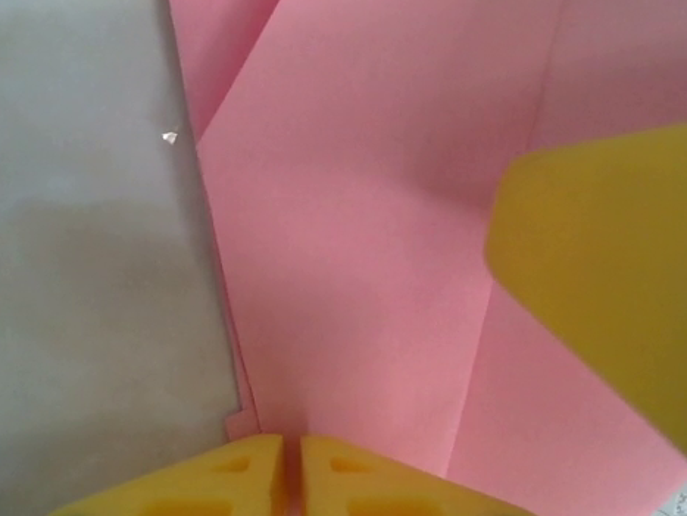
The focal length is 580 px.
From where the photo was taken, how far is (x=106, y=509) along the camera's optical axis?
0.064 m

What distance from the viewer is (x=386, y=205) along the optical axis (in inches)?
3.63

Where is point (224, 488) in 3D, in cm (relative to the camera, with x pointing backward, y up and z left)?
(-7.1, -2.9, 1.5)

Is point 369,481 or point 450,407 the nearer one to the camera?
point 369,481

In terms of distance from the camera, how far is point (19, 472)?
7.7 centimetres

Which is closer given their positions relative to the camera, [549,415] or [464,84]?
[464,84]

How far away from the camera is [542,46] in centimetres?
10.0

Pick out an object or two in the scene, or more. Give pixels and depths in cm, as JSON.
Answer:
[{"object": "paper plane", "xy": [369, 188], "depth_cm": 9.0}]

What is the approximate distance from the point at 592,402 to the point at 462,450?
31 mm

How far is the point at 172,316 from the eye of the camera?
0.082m

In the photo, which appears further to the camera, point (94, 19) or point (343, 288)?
point (343, 288)

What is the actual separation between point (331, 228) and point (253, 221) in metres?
0.012

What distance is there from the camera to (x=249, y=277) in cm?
8.5

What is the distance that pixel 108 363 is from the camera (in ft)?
0.260

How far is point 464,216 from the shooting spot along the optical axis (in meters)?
0.100

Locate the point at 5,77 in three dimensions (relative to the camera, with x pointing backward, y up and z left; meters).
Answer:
(-0.067, 0.022, 0.042)

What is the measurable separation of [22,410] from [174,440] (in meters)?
0.022

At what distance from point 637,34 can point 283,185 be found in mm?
74
